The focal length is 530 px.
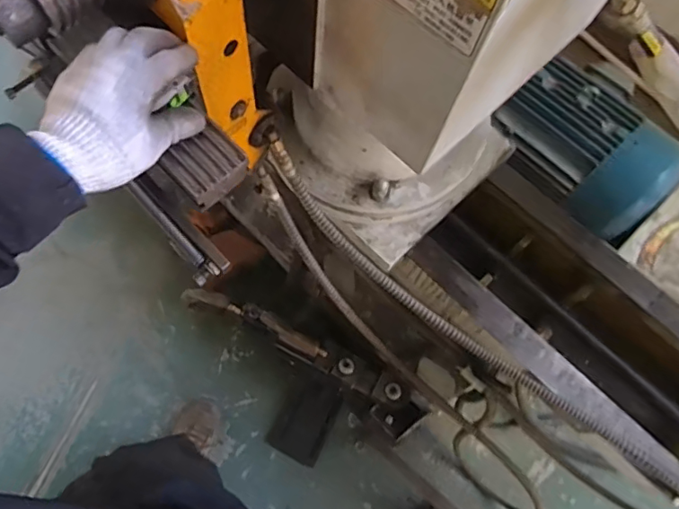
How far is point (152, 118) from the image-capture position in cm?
45.6

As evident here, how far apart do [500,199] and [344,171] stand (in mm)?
363

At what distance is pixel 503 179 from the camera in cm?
108.5

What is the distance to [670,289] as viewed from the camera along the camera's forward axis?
46.31 inches

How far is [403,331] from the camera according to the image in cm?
128.9

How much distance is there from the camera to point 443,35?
1.551 feet

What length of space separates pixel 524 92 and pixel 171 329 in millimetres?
1077

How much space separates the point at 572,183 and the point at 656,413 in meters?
0.446

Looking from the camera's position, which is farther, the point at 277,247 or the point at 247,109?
the point at 277,247

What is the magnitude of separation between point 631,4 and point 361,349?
0.968 m

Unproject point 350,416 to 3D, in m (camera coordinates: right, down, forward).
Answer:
(0.023, 0.427, 1.446)

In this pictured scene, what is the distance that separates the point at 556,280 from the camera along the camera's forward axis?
1054 mm

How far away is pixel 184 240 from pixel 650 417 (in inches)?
34.32

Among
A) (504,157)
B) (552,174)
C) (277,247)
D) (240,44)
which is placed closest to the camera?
(240,44)

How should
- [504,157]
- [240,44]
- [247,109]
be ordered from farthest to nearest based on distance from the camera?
[504,157], [247,109], [240,44]

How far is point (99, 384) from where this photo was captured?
143.9 centimetres

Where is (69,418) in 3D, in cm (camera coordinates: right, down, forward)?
(-74.4, 45.2, 140.1)

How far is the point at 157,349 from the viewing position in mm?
1475

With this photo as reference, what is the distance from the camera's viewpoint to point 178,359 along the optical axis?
4.809 feet

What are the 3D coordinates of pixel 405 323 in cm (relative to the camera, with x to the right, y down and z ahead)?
(14.8, 16.1, 128.9)

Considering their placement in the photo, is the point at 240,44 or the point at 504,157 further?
the point at 504,157

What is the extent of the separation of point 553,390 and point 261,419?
0.787 meters
